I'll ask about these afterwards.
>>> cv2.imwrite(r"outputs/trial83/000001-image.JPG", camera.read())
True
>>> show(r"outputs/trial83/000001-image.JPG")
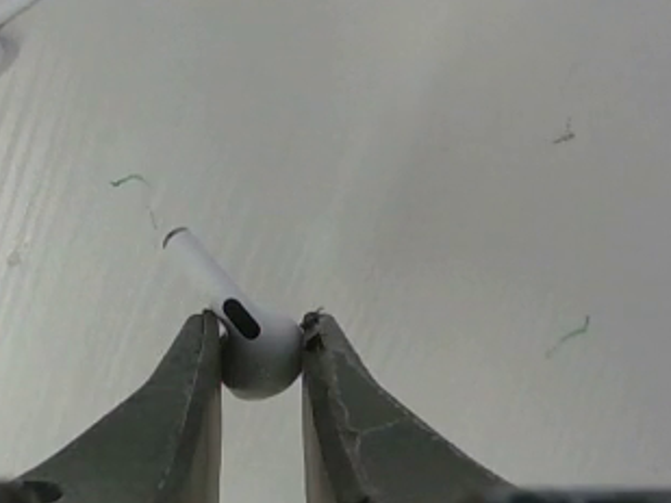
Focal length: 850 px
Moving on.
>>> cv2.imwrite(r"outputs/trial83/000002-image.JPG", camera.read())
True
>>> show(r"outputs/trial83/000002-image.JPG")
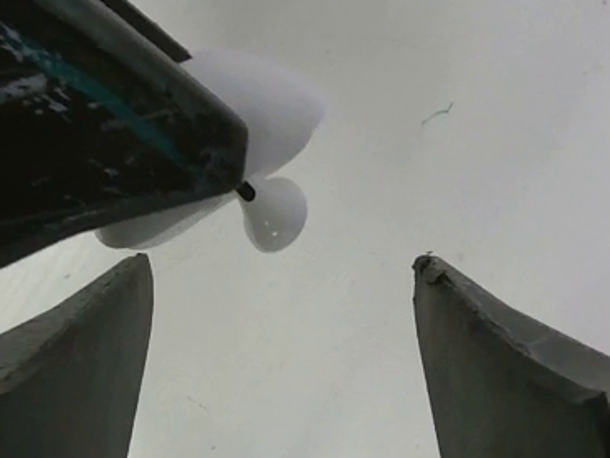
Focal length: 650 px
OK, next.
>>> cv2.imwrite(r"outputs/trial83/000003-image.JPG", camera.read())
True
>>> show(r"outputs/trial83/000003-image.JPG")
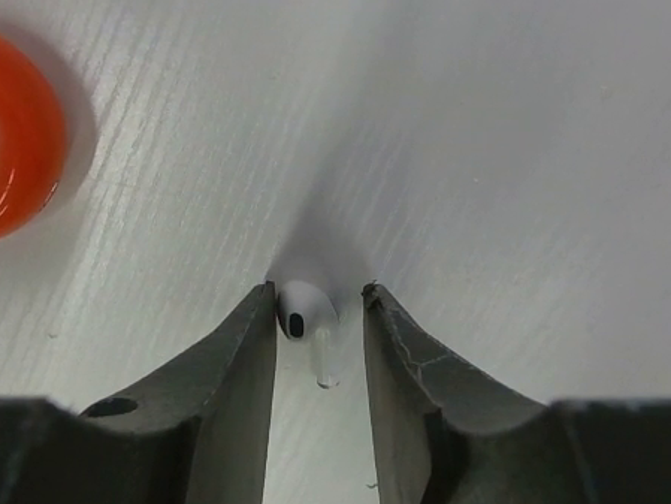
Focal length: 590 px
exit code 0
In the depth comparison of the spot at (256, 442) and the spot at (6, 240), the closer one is the spot at (256, 442).
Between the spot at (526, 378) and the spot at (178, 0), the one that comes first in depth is the spot at (178, 0).
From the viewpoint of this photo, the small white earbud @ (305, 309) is 6 inches away.
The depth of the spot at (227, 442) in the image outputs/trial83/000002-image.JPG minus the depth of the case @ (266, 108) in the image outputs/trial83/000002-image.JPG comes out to 9 inches.
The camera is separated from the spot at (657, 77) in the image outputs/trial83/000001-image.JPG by 10 inches.
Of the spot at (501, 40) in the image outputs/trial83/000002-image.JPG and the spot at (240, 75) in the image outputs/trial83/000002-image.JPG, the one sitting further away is the spot at (501, 40) in the image outputs/trial83/000002-image.JPG.
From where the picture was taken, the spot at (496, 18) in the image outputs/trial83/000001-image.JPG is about 9 inches away.
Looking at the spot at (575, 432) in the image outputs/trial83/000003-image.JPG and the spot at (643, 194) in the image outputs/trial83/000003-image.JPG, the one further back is the spot at (643, 194) in the image outputs/trial83/000003-image.JPG.
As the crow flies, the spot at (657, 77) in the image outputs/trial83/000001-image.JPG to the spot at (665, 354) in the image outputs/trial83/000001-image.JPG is 3 inches.
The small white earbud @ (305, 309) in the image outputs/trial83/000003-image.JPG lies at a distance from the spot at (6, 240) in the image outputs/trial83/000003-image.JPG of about 3 inches.
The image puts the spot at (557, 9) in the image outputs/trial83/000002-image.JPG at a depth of 11 inches.
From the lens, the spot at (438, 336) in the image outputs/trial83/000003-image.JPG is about 6 inches away.
